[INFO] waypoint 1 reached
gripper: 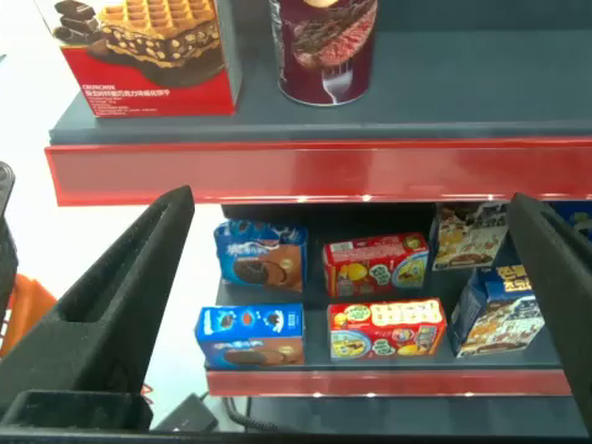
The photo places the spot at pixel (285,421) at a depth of 829mm.
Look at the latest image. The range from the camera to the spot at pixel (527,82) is 276mm.
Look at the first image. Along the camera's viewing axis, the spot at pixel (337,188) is 260mm out.
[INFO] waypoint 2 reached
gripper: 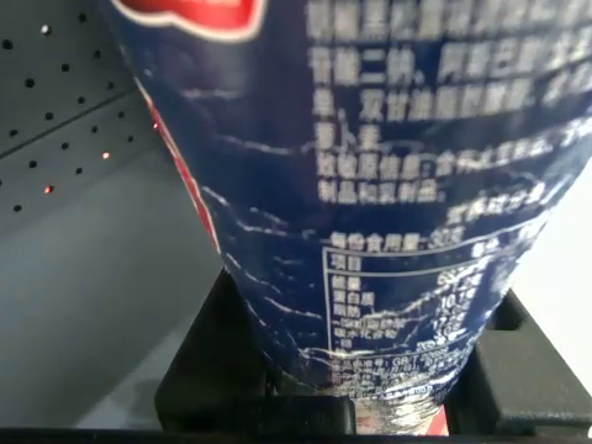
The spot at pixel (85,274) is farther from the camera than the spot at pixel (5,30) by 74mm.
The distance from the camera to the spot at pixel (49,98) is 282mm.
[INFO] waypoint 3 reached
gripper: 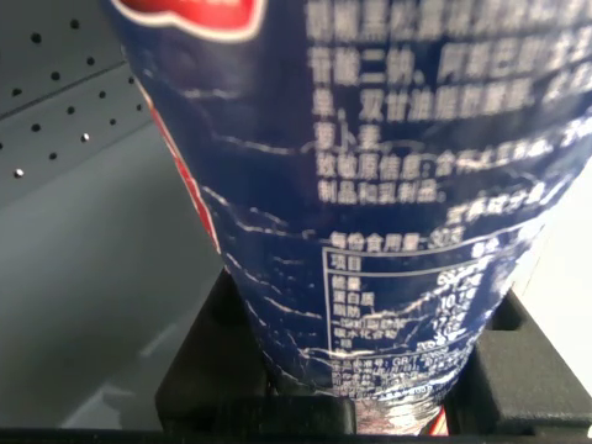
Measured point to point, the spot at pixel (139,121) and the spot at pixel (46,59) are 86mm apart.
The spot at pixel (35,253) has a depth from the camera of 283mm.
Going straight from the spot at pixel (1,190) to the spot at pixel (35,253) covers 46mm.
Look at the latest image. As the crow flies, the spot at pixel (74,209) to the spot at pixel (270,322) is 281mm.
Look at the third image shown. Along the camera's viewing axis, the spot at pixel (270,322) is 64mm out.
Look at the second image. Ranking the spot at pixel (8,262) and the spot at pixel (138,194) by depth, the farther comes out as the spot at pixel (138,194).
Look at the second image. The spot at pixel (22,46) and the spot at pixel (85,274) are 161mm apart.
